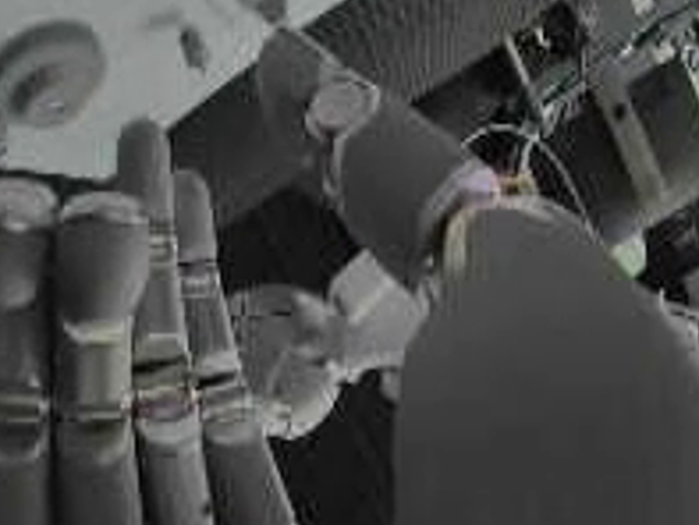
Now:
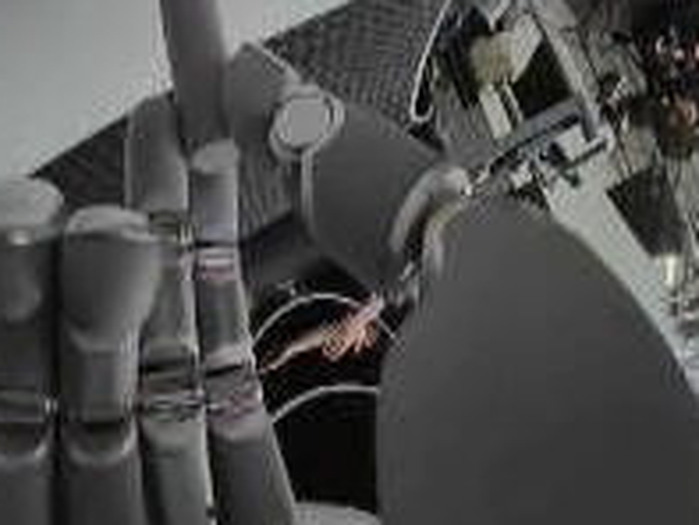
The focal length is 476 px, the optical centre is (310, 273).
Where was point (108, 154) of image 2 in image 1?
[366, 4]
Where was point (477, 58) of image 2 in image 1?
out of view
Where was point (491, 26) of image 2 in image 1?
out of view
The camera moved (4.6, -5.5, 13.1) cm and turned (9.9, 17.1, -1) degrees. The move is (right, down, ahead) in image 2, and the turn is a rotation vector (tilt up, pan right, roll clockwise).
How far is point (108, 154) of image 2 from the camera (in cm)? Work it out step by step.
In image 1: (366, 4)
Lens distortion: too large to triangulate
Depth by eye ≈ 23.7 cm
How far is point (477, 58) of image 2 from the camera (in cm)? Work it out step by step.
In image 1: out of view, so can't triangulate
Depth by eye ≈ 121.1 cm
